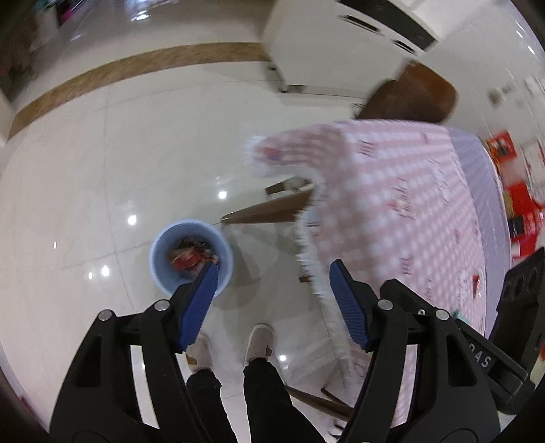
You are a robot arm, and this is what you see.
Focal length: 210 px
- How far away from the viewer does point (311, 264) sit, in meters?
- 0.284 m
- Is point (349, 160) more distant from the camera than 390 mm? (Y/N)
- N
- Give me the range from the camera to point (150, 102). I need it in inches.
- 33.7 in
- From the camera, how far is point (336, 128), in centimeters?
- 22.3 cm
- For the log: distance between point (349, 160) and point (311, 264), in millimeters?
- 150 mm
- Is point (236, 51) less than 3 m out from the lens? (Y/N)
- Y
